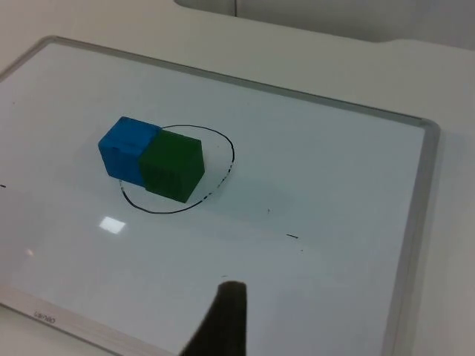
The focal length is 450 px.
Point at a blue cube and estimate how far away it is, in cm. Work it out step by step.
Location: (126, 141)
Opposite edges: (117, 178), (134, 119)
Size in the image = √((134 - 117)² + (178 - 119)²) = 61 px
Real size ≈ 6.5 cm
Depth = focal length · real size / size in the image = 450 · 6.5 / 61 = 48.0 cm
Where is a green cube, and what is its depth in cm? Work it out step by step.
Location: (171, 163)
Opposite edges: (161, 195), (181, 134)
Size in the image = √((181 - 161)² + (195 - 134)²) = 64 px
Real size ≈ 6.7 cm
Depth = focal length · real size / size in the image = 450 · 6.7 / 64 = 47.1 cm
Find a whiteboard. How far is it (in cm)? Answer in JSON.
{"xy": [314, 219], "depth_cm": 45.5}
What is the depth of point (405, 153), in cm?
51.6
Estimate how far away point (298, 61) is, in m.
0.649
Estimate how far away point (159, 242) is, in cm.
43.9
